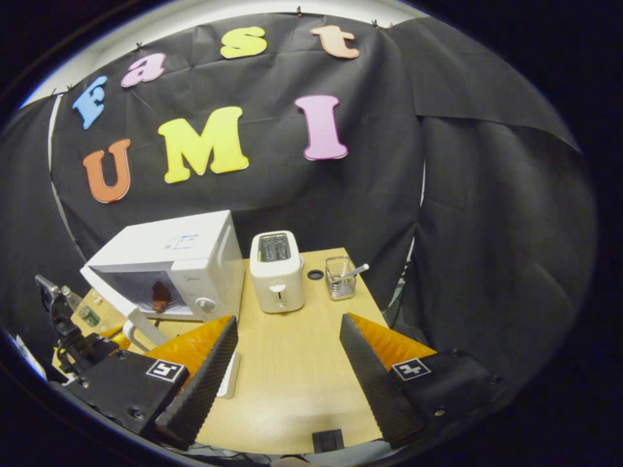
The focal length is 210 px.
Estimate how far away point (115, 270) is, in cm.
40.9
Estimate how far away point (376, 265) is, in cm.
103.4
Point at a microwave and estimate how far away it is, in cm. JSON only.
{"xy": [187, 250], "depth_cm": 43.7}
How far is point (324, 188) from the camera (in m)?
0.817
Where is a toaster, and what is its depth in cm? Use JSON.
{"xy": [276, 272], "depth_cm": 49.4}
